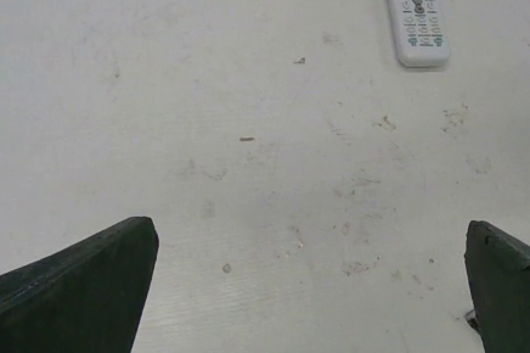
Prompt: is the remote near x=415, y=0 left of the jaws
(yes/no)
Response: no

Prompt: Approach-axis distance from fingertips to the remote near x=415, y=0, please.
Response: 0.362 m

